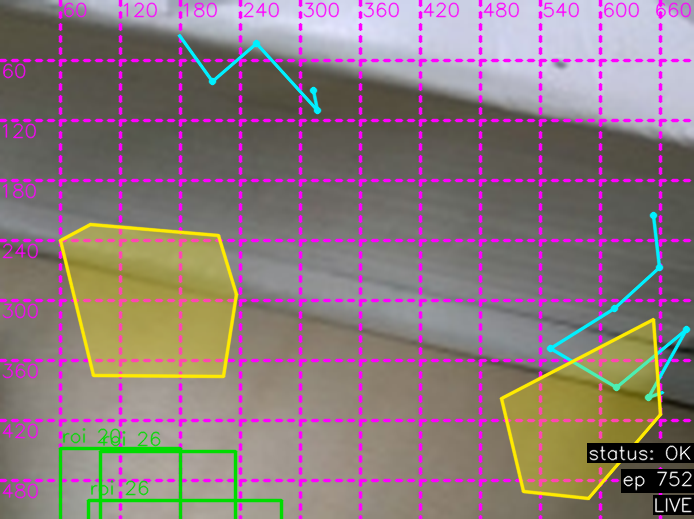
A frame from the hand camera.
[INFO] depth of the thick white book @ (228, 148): 9.2 cm
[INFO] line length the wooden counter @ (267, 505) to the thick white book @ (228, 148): 4.0 cm
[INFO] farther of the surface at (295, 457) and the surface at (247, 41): the surface at (295, 457)
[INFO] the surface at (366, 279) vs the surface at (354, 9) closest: the surface at (354, 9)
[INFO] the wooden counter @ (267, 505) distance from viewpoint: 9.7 cm
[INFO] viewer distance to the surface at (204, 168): 9.5 cm
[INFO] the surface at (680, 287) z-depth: 8.7 cm
